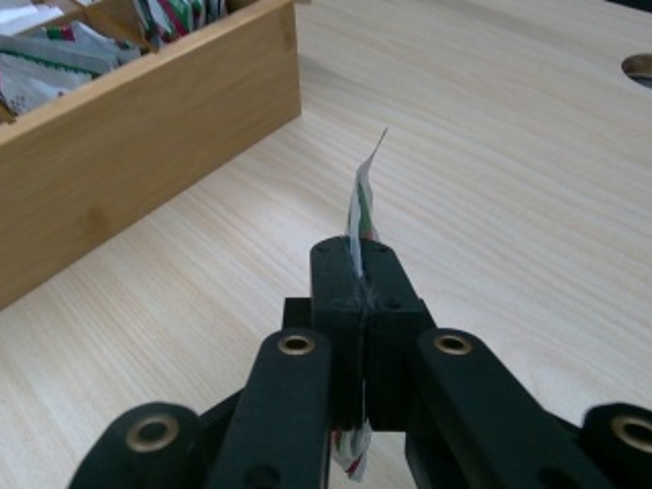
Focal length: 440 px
Operator: What's the range from the camera to point (459,310), in inches?
Robot: 8.0 inches
Operator: From where this photo was taken, how far away is point (298,288), in inches?
Robot: 8.3 inches
Operator: Compute the depth of point (367,115) in camera coordinates. I need it in inches.
Robot: 11.5 inches
Operator: Find which of point (426,467) and point (610,235) lies farther from the camera.
Robot: point (610,235)
Operator: Using depth, how far is point (298,288) from point (595,133), in inches?
Robot: 8.3 inches
Operator: Point (367,115) to point (426,467), how far, in inches?
Robot: 9.9 inches
Operator: How far back from the lens is point (422,82), in inches?
Robot: 12.4 inches
Operator: How far is it from point (459,310) over to point (422,82), in inches?
Robot: 7.2 inches
